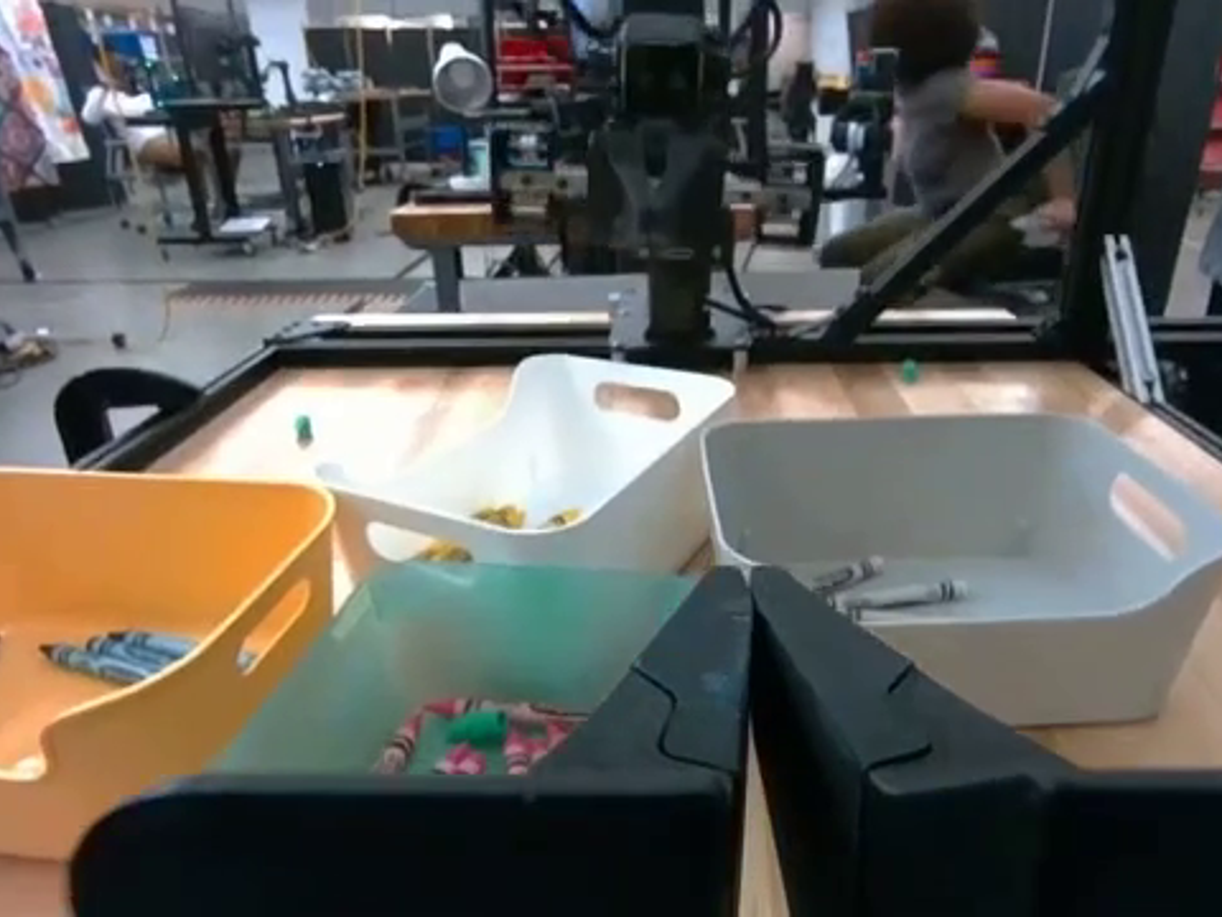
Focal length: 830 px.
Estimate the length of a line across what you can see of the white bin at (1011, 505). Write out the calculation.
Real span ≈ 19.5 cm
Opposite edges: (782, 421), (1188, 650)
Apparent span = sqrt((1188 - 782)^2 + (650 - 421)^2) = 466 px
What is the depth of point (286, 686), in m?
0.27
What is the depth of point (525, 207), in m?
0.47
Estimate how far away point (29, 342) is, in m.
3.38
